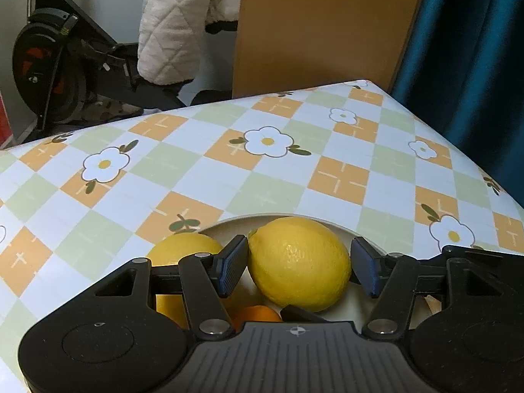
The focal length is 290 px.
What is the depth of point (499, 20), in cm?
31.7
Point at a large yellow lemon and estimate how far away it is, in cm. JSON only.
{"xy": [299, 262], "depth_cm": 14.1}
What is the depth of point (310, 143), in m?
0.322
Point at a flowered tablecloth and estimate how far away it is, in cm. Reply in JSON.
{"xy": [267, 165], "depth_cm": 28.4}
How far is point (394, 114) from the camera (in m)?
0.413
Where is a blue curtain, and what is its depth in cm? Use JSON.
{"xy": [516, 50], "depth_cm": 32.5}
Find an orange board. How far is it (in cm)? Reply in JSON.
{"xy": [328, 4], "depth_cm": 42.2}
